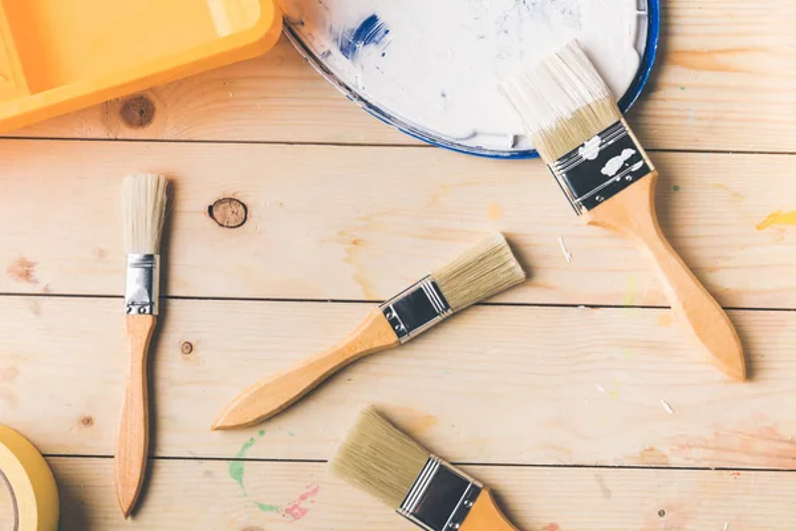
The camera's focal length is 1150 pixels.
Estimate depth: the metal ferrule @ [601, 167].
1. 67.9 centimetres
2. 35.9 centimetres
1. 67.9 centimetres
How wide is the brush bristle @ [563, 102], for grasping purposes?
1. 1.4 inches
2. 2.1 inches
2. 2.1 inches
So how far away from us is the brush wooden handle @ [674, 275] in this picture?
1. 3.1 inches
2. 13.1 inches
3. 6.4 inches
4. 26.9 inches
4. 26.9 inches
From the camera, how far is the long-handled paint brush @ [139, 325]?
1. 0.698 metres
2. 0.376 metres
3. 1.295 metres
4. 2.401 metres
1. 0.698 metres
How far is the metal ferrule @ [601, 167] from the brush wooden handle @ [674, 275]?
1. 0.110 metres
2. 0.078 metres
2. 0.078 metres
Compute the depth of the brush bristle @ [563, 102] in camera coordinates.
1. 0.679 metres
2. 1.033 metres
1. 0.679 metres
